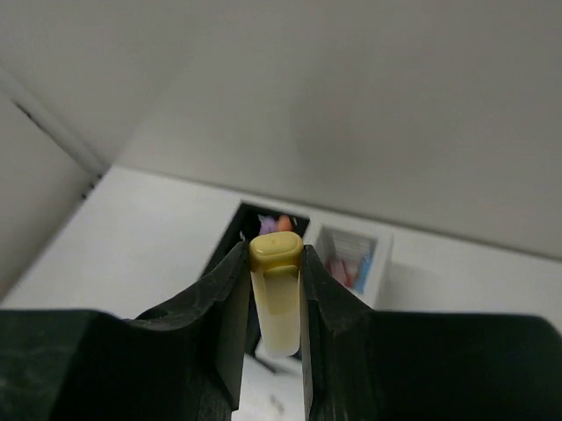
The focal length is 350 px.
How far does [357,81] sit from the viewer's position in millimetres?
366

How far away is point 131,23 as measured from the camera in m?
0.412

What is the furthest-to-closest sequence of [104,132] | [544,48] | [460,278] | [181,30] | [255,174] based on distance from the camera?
[104,132]
[255,174]
[460,278]
[181,30]
[544,48]

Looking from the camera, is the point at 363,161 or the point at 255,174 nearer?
the point at 363,161

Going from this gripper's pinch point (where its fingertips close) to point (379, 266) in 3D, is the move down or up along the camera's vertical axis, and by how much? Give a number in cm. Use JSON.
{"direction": "down", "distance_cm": 5.0}

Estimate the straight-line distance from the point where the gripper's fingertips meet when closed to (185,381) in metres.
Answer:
0.091

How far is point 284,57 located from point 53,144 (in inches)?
23.50

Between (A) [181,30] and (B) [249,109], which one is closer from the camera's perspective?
(A) [181,30]

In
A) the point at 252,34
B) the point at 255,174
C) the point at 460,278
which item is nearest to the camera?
the point at 252,34

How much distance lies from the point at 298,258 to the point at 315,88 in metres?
0.297

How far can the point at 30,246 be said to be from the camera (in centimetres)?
70.8

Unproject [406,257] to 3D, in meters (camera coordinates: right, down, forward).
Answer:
(0.185, 0.078, 0.542)

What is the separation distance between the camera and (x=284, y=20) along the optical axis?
33.7 centimetres

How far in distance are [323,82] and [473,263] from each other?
0.354 metres

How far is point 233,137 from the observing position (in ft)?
1.761

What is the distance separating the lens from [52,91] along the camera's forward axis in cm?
62.0

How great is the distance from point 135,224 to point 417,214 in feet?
1.717

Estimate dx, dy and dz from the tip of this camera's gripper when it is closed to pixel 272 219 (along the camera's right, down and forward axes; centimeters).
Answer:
(-1.6, -0.3, 32.6)

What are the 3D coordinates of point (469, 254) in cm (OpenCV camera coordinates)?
(27.7, 7.2, 52.5)

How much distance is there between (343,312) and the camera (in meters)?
0.078

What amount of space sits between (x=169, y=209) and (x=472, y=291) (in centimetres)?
55.0

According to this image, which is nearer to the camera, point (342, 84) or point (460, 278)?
point (342, 84)

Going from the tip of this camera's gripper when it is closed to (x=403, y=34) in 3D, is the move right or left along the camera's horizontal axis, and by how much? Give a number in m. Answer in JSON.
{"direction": "right", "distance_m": 0.109}

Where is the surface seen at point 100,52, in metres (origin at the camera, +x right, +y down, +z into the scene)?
(-0.264, -0.219, 0.478)

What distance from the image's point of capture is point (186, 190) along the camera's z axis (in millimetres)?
703

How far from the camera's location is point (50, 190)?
2.382ft

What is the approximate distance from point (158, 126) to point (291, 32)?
33.4 cm
